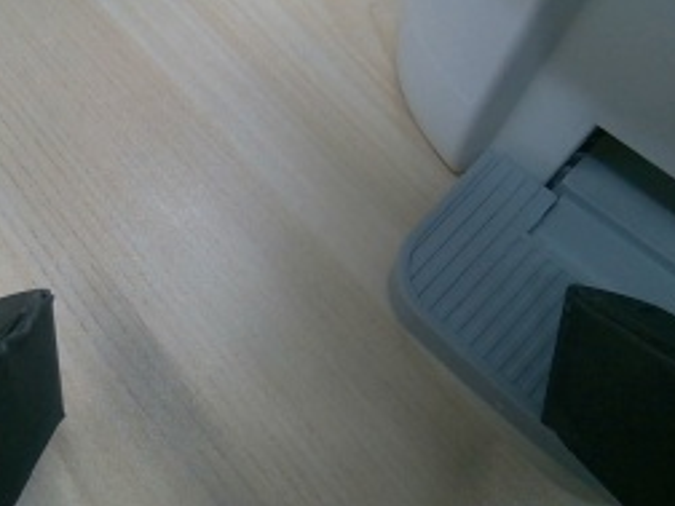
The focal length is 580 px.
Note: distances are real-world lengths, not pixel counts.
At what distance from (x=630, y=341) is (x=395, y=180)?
71 mm

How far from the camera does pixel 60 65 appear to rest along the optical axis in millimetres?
139

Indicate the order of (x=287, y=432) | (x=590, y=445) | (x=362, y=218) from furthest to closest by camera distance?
(x=362, y=218) > (x=287, y=432) > (x=590, y=445)

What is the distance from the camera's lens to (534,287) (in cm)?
11.9

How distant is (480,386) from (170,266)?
0.07 metres

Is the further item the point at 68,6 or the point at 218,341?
the point at 68,6

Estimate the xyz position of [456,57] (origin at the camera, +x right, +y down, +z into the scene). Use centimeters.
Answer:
(2.3, -3.9, 12.1)

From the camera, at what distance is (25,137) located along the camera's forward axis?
0.13 meters

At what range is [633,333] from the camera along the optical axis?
81mm

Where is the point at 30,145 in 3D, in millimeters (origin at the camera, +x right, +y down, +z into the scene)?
(-71, -25, 127)

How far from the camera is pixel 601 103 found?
0.11 m

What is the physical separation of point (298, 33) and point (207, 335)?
8.7 cm

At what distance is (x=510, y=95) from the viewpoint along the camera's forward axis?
0.12 metres

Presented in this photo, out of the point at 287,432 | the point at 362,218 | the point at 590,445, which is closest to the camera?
the point at 590,445

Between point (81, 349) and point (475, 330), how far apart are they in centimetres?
7.6

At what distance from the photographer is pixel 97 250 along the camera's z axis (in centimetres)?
11.9

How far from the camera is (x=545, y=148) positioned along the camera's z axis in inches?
4.80

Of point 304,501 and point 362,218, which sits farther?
point 362,218

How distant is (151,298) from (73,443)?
0.105 feet

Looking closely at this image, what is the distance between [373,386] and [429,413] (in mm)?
12

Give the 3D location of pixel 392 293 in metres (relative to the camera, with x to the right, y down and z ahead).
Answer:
(0.011, 0.009, 0.128)

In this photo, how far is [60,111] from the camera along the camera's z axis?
133 millimetres

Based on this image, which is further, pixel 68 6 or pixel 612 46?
pixel 68 6
